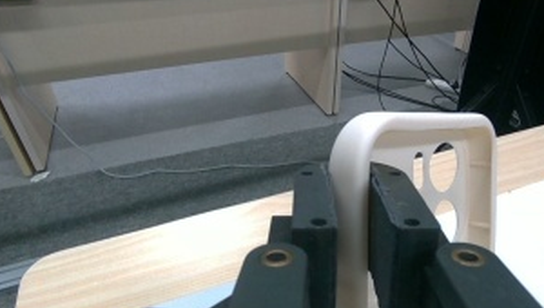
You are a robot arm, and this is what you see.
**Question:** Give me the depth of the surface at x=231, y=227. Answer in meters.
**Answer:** About 0.34 m.

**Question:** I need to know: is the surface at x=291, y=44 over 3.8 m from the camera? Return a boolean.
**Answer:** False

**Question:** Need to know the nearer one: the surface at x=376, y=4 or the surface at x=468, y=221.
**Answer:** The surface at x=468, y=221.

